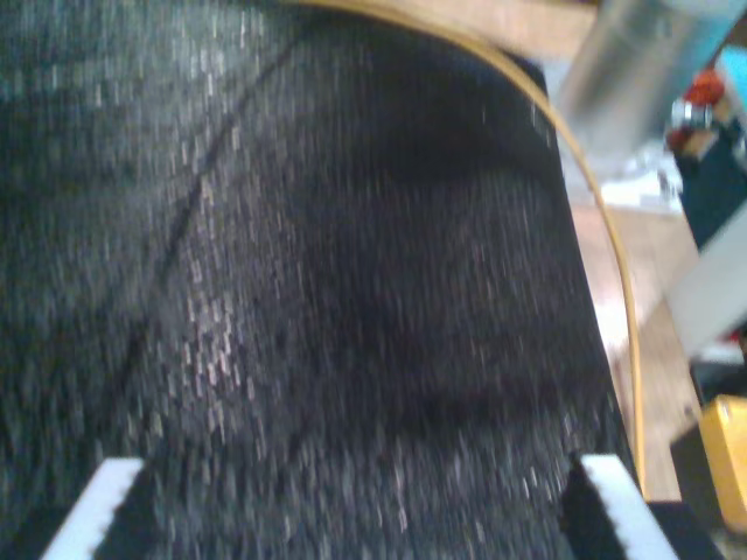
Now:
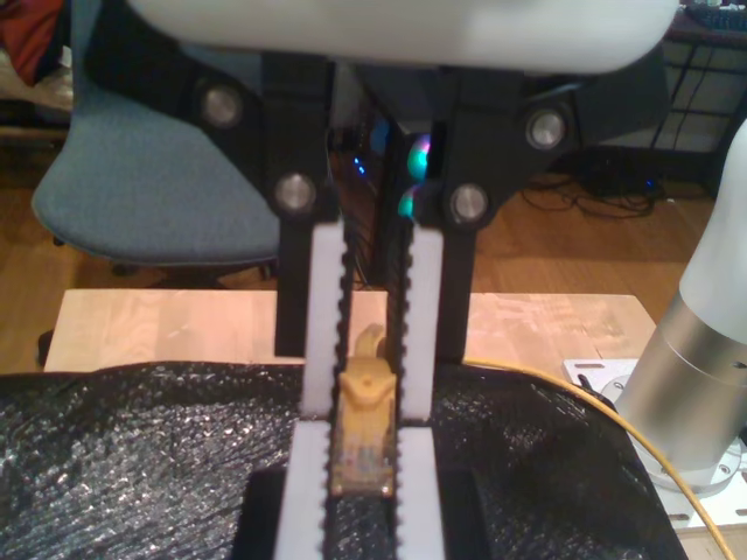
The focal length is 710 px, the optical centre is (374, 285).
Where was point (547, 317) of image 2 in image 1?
[517, 27]
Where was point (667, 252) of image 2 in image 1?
hidden
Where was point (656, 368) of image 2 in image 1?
[593, 50]
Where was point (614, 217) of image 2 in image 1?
hidden
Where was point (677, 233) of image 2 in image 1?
hidden
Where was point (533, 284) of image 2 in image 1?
hidden
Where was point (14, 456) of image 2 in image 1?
out of view
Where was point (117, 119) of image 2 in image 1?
out of view
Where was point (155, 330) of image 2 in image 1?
out of view
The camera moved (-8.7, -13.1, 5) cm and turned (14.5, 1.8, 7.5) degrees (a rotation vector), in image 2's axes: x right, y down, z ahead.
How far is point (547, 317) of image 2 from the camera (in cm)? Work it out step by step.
Same point in image 1: (517, 27)
Lens distortion: small
Without the rotation = (517, 27) rotated by (-14.5, -1.8, -7.5) degrees = (465, 204)
Shift in y = 204 - 317 = -113 px
Pixels from centre = 204 - 285 = -81 px
Depth = (focal length · move down - pixels from centre · move ahead) / shift = (710 · (-13.1) - (-81) · 5) / (-113) = (-9301 - (-405)) / (-113) = -8896 / (-113) = 78.7 cm
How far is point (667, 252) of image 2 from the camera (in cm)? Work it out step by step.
Same point in image 1: hidden, so can't triangulate
Depth by eye ≈ 240.4 cm
